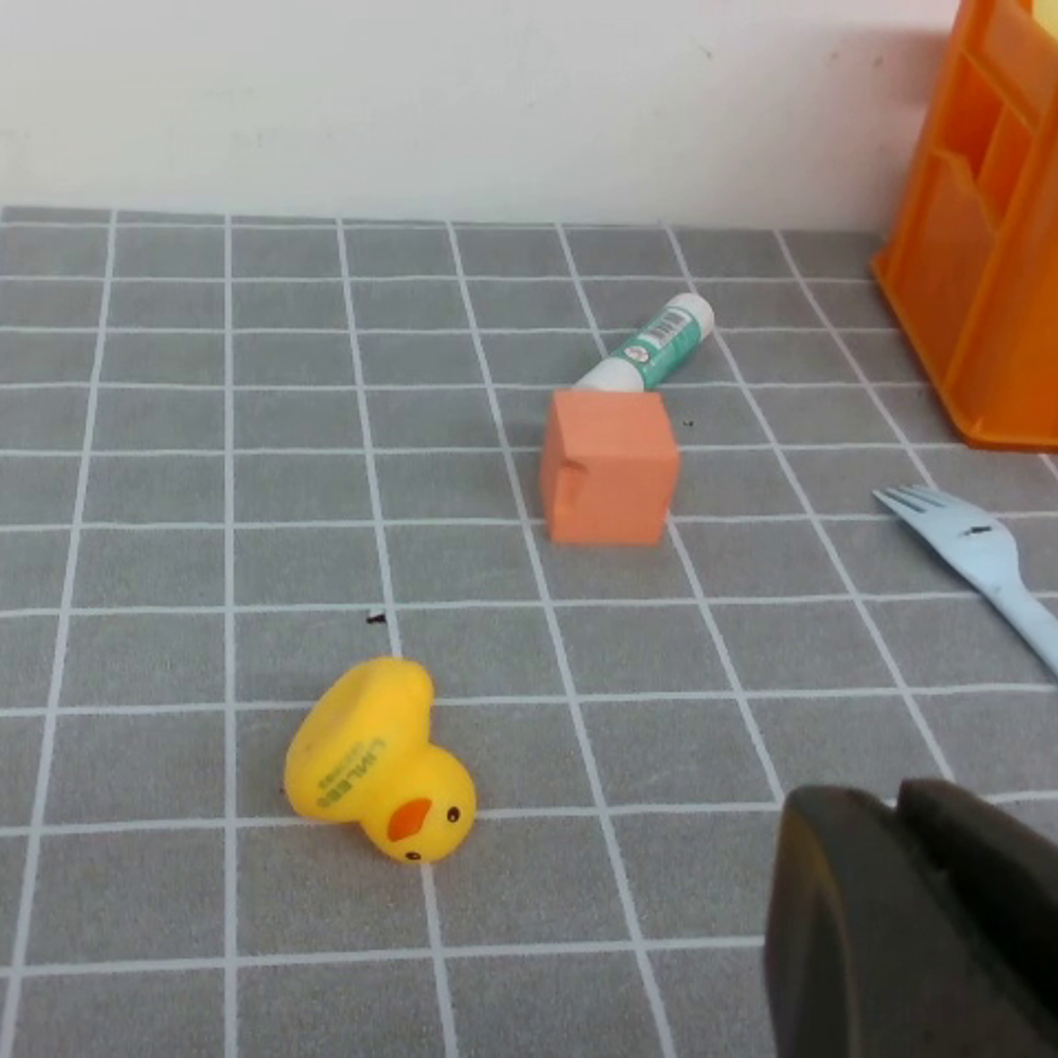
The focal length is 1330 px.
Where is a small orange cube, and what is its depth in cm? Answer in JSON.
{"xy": [611, 461], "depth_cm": 42.1}
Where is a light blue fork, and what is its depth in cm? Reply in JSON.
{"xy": [964, 534], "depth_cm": 44.5}
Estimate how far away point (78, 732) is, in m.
0.369
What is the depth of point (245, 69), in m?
0.572
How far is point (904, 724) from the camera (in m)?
0.387
